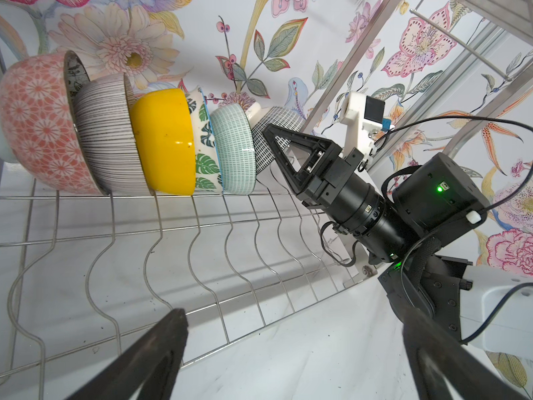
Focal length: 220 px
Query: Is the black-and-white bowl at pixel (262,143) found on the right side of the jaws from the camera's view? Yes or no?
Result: No
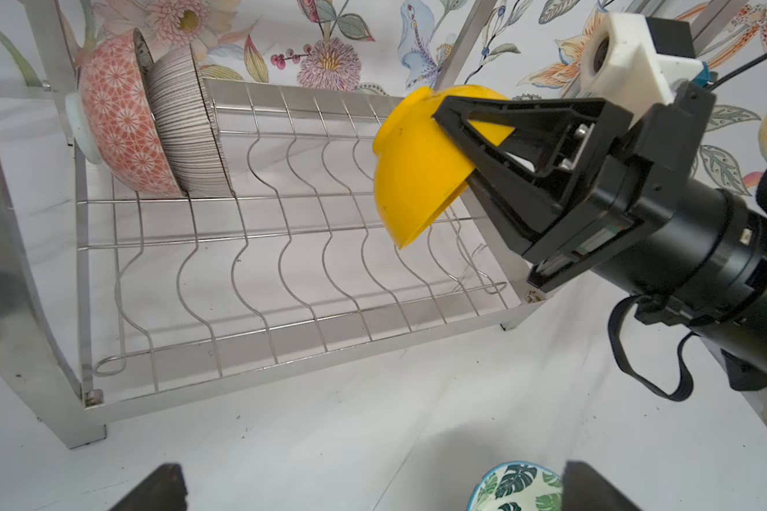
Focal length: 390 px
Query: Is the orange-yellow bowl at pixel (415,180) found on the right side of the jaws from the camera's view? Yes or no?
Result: Yes
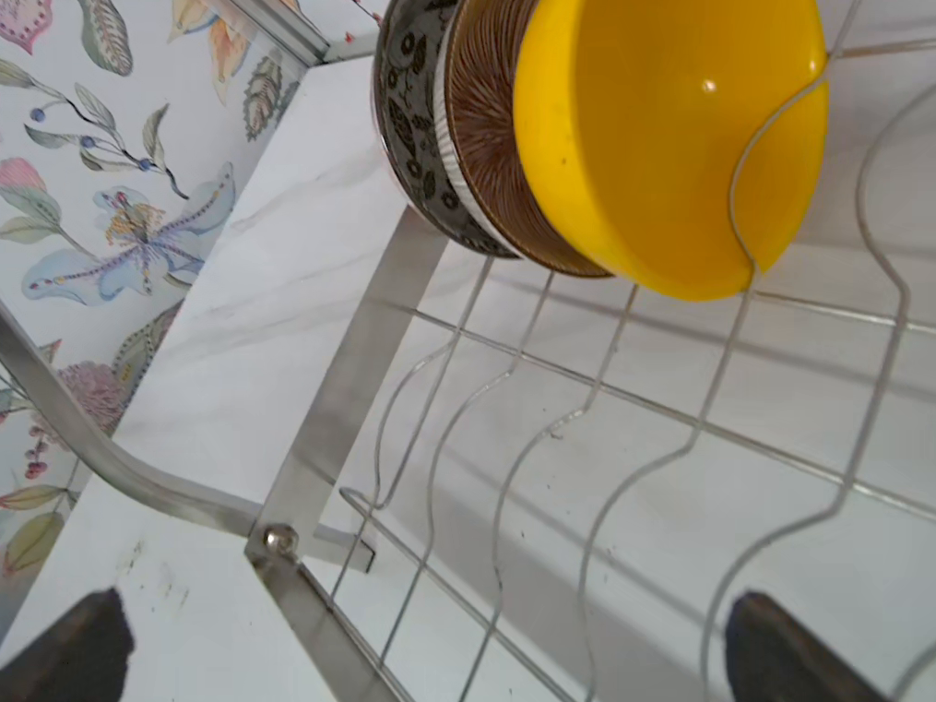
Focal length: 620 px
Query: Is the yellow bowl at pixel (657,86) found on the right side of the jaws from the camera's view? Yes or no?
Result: Yes
